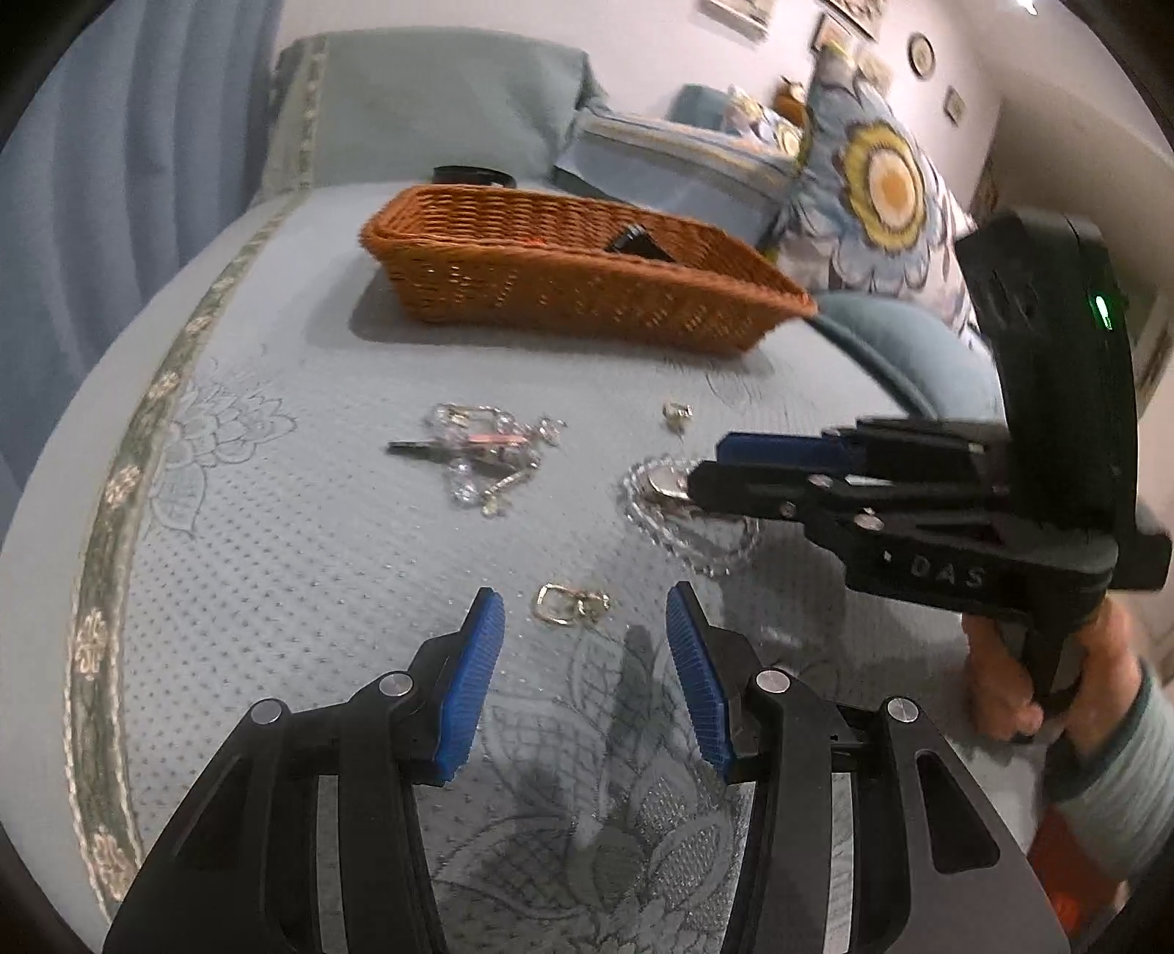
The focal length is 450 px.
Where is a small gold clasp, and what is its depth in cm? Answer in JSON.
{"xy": [571, 604], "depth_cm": 14.4}
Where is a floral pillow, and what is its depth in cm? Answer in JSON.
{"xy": [881, 184], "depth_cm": 37.7}
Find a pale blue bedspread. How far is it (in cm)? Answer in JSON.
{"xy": [309, 558], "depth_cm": 13.2}
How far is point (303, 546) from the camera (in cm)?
13.4
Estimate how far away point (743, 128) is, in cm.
96.3
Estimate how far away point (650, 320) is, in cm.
26.5
